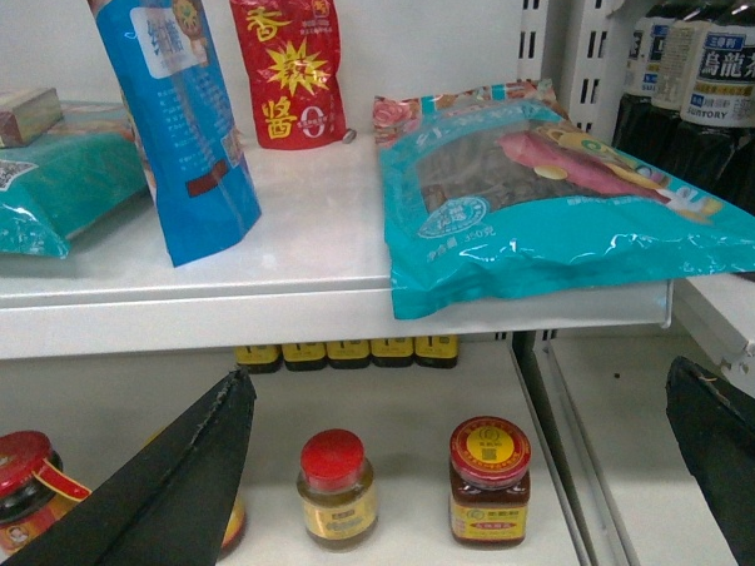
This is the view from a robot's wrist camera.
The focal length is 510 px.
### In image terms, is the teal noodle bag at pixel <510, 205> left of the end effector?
No

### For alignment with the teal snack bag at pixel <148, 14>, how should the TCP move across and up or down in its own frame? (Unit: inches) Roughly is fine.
You'd move 6 inches to the left and 2 inches up.

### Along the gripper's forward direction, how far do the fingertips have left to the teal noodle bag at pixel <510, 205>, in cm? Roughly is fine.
That'd be 19 centimetres.

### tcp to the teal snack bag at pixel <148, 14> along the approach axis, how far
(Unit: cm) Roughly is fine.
22 centimetres in the pointing direction.

